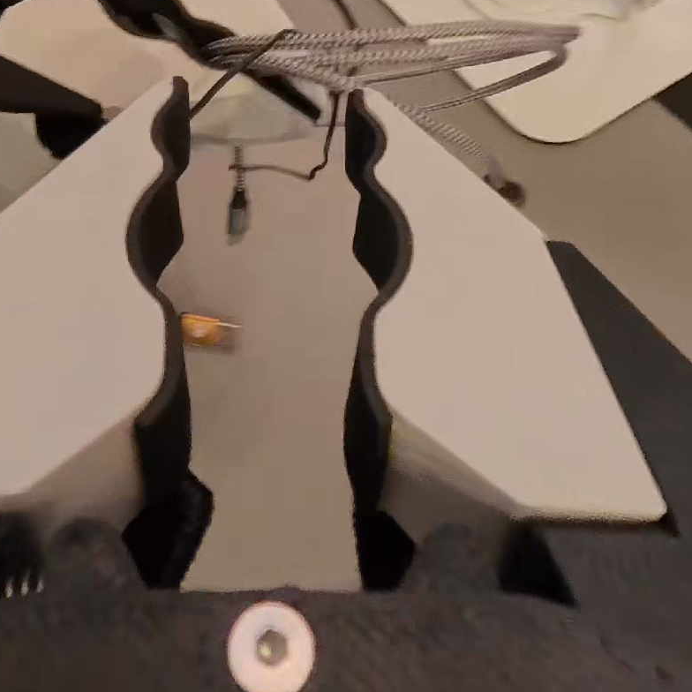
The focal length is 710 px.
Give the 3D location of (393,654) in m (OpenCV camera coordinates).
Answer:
(0.003, 0.020, 0.057)

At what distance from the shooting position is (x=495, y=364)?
0.266 ft

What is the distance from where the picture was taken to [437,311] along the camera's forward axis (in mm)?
86

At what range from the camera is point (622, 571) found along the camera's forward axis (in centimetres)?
6.8

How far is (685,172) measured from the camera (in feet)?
1.352

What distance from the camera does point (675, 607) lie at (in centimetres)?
6.6

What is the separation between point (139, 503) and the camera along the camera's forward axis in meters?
0.079

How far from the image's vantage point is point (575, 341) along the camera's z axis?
8.4cm

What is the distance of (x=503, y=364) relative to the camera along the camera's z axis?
0.081 metres

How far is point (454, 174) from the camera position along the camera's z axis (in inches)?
4.13

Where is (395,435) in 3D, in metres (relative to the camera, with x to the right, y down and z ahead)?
(0.004, 0.007, 0.075)
